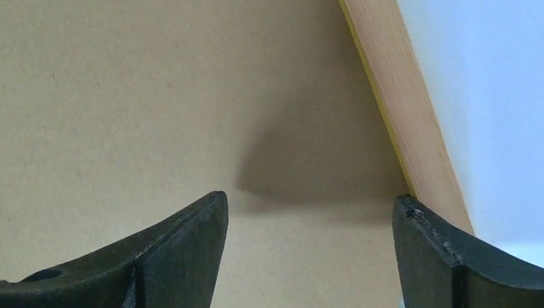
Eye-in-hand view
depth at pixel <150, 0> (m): 0.154
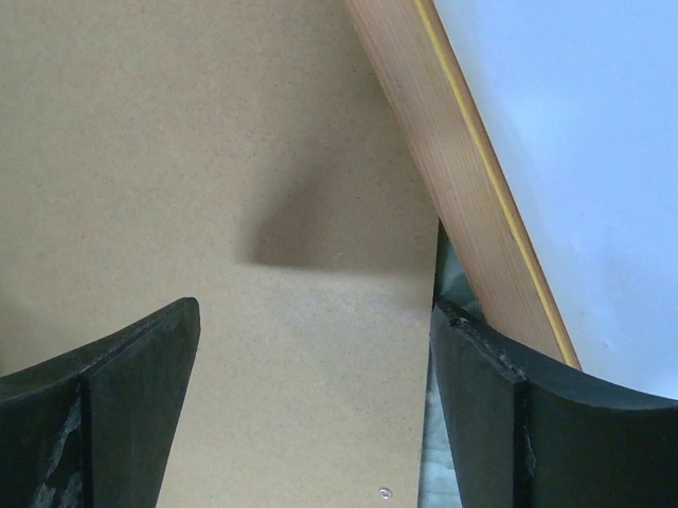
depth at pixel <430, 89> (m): 0.109
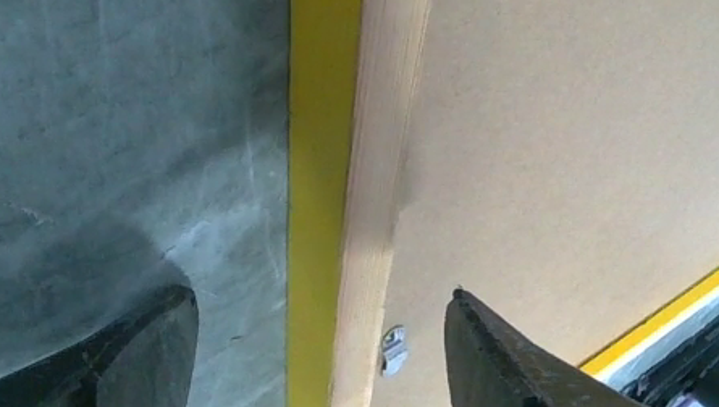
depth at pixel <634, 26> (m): 0.184
